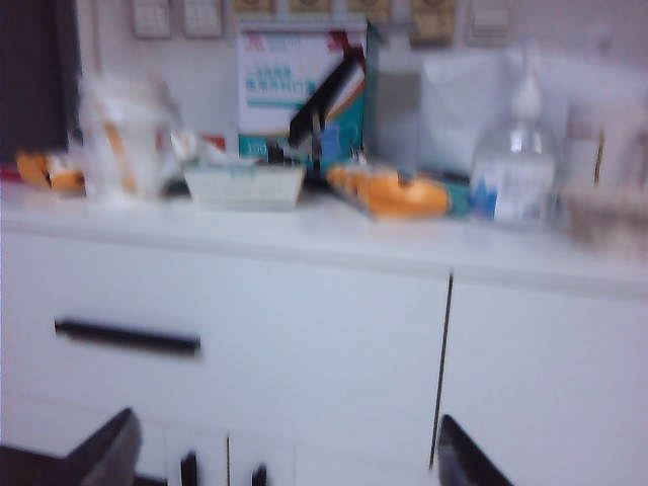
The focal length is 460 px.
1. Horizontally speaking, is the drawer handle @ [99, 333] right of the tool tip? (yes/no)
no
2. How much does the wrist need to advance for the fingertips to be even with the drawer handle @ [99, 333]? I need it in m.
~0.270 m
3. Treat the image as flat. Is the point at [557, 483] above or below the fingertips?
below
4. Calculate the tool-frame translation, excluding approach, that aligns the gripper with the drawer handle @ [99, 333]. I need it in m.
0.220 m left, 0.229 m down
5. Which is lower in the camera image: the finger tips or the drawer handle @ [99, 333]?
the finger tips
